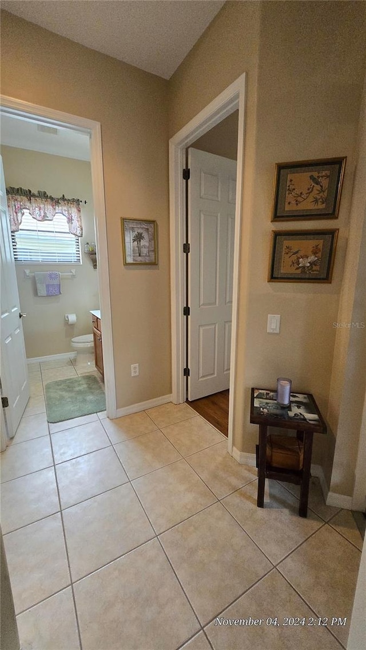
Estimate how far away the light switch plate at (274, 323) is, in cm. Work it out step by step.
Edges: (273, 314), (273, 333)
Actual size ~ 11.9 cm
Size in pixels = 333 - 314 = 19 px
Focal length ~ 250 px
Depth = focal length * actual size / size in pixels = 250 * 11.9 / 19 = 156.6 cm
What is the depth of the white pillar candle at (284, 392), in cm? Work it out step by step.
Edges: (284, 378), (282, 406)
Actual size ~ 16.4 cm
Size in pixels = sqrt((284 - 282)**2 + (406 - 378)**2) = 28 px
Depth = focal length * actual size / size in pixels = 250 * 16.4 / 28 = 146.4 cm
